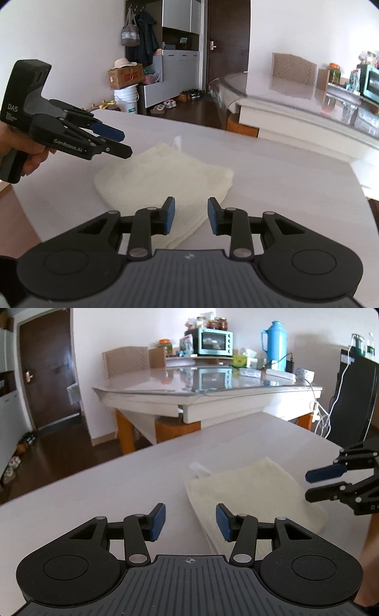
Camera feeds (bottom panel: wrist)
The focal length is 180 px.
the spot at 118,336 / the towel at pixel 249,492 distance:
178 cm.
the towel at pixel 249,492 z-depth:
23 cm.
range to the bench at pixel 95,488:
25 cm.
depth of the small white tag at pixel 198,468:
29 cm.
farther one between the spot at 266,495 and the spot at 77,569:
The spot at 266,495.
lens-to-spot at 231,382 distance:
46 cm.
camera range to the spot at 118,336:
125 cm.
